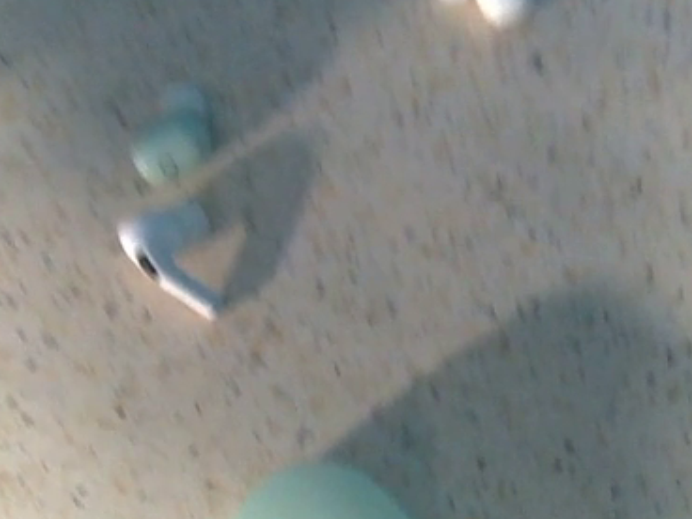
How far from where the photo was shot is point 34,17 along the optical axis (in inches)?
8.53

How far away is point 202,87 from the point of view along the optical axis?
0.207m

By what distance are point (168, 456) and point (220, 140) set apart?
86 millimetres

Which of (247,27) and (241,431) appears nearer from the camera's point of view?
(241,431)

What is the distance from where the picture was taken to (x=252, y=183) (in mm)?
199

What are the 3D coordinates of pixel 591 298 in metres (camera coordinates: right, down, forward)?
(0.060, 0.010, 0.186)

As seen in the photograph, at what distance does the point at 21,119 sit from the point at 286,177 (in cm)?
8.0

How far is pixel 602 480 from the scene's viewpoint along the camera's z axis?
174 mm

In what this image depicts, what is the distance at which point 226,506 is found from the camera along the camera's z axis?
0.176 m

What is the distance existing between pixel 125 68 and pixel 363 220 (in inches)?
3.24

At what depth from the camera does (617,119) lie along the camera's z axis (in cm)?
19.9

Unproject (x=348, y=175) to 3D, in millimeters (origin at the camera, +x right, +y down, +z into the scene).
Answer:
(0, -22, 198)

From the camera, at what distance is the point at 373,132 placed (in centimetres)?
20.1

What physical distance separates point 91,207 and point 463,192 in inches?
3.94

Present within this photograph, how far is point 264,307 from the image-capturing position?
189mm

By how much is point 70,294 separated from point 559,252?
0.128 meters

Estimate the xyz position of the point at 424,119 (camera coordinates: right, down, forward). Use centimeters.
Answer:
(2.0, -3.7, 20.1)

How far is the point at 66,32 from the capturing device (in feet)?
0.704

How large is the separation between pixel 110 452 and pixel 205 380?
1.21 inches

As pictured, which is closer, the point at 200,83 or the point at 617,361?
the point at 617,361

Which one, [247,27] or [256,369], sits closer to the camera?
[256,369]
